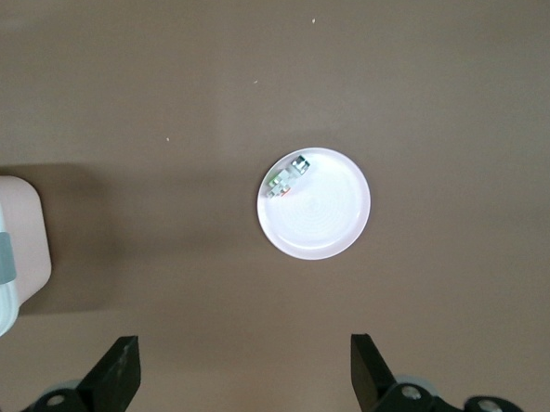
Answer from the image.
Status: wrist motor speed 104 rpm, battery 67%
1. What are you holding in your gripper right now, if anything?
Nothing
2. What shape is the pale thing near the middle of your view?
It is round, like a flat disc.
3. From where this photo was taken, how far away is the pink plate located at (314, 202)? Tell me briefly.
The range from the camera to the pink plate located at (314, 202) is 60.1 centimetres.
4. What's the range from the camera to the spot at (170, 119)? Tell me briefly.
The spot at (170, 119) has a depth from the camera of 57.2 centimetres.
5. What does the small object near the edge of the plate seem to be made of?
Mostly clear plastic
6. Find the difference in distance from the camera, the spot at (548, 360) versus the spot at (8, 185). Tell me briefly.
In this image, the spot at (548, 360) is behind the spot at (8, 185) by roughly 16.4 centimetres.
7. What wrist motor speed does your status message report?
104 rpm
